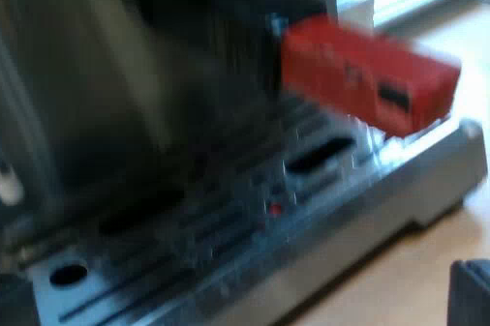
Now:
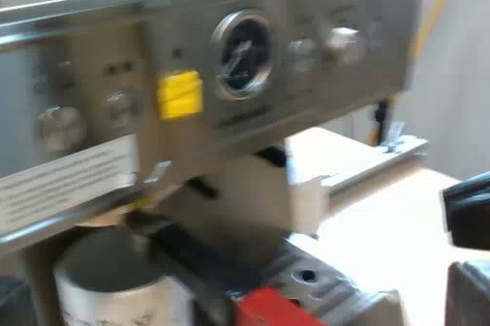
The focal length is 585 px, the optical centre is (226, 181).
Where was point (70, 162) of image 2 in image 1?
out of view
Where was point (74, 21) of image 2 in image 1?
out of view
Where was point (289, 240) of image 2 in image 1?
hidden
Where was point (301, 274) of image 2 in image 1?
hidden
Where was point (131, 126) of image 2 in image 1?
out of view
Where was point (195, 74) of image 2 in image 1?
out of view
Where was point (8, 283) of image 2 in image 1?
on the gripper
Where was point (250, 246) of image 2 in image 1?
hidden
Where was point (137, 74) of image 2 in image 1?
out of view
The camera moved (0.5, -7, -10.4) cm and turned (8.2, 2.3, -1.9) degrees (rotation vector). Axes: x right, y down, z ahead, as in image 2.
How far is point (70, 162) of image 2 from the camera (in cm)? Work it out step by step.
In image 1: out of view, so can't triangulate
Estimated depth ≈ 25.4 cm
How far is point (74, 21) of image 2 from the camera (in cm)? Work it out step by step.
In image 1: out of view, so can't triangulate
Estimated depth ≈ 23.3 cm
